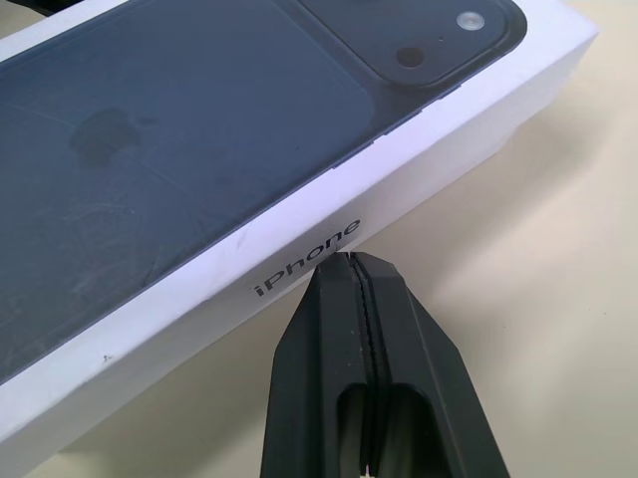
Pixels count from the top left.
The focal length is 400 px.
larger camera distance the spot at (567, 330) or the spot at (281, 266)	The spot at (567, 330)
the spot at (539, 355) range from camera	108 mm
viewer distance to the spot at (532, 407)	104 mm
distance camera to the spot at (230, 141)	86 mm
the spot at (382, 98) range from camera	87 mm
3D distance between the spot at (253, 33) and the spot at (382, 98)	37 mm
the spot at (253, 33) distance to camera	96 mm
